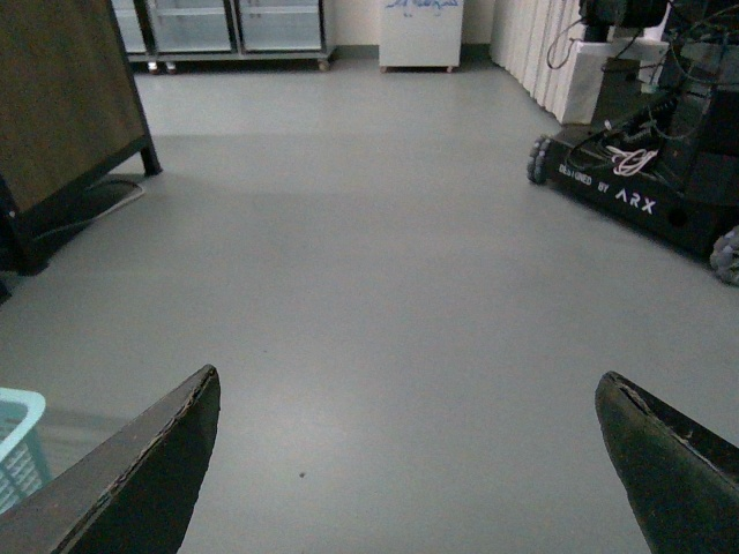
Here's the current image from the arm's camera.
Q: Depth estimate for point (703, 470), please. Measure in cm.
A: Maybe 7.1 centimeters.
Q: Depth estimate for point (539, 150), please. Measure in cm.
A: Maybe 134.0 centimeters.
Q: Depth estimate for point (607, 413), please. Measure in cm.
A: Maybe 9.6 centimeters.
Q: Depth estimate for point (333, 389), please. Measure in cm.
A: Maybe 75.2 centimeters.
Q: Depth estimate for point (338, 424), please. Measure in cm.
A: Maybe 69.4 centimeters.
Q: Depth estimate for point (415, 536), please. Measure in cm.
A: Maybe 55.3 centimeters.
